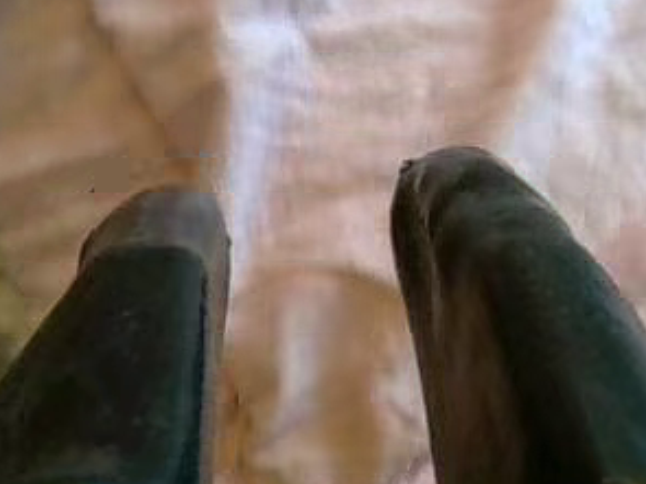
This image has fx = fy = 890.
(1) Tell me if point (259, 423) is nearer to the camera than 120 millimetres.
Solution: No
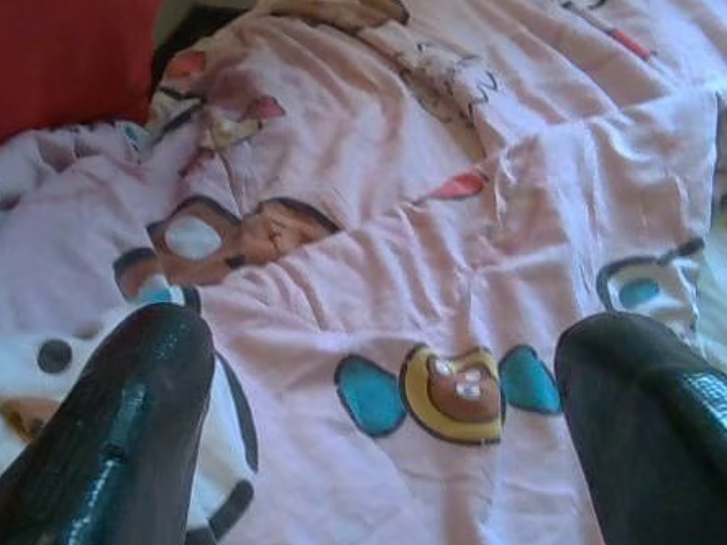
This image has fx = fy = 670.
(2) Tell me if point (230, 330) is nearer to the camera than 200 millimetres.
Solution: No
